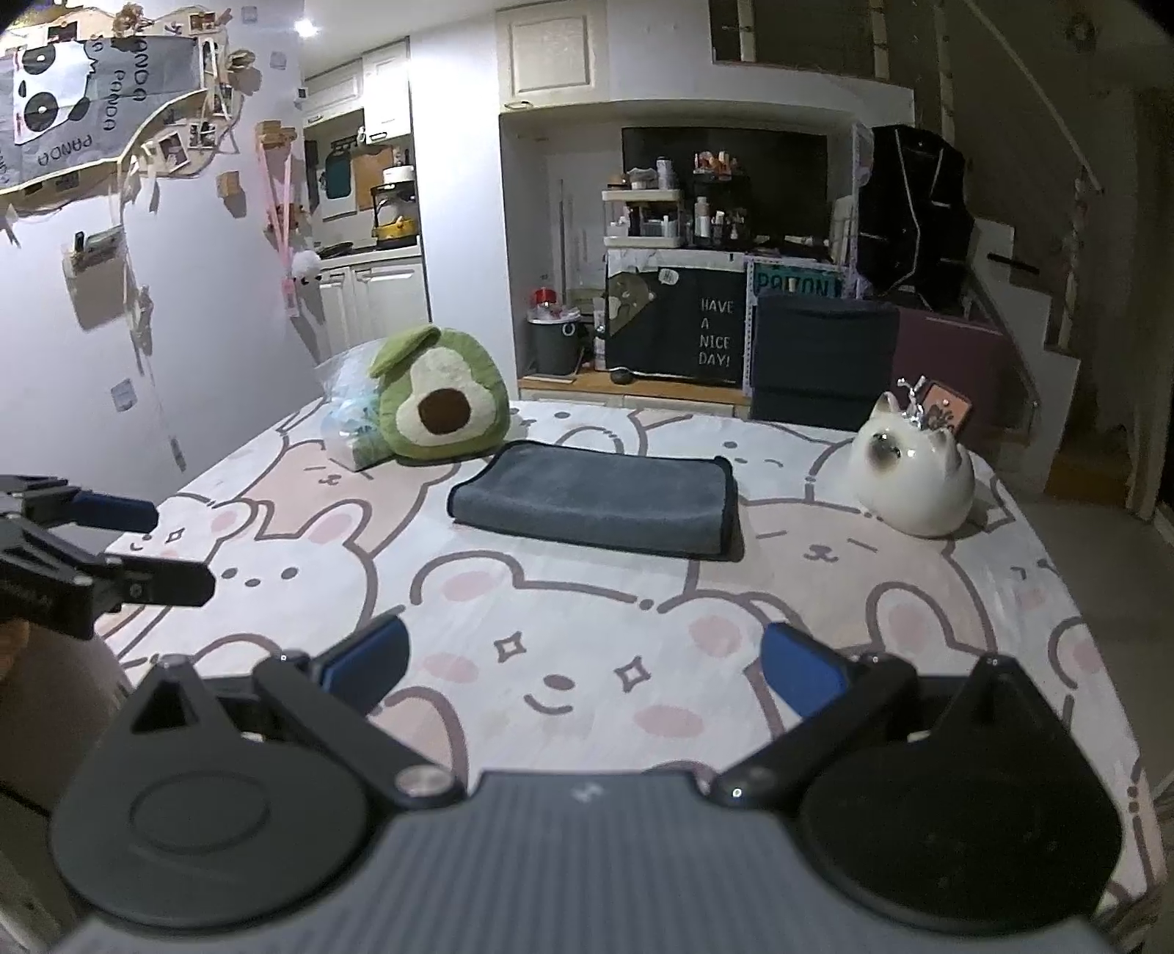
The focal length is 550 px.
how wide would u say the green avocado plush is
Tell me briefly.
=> Around 17.4 cm, I'd say.
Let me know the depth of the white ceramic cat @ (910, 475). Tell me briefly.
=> Estimated at 50.9 cm.
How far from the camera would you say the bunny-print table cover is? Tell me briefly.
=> Looks like 42.1 cm.
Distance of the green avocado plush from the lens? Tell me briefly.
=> Maybe 69.1 cm.
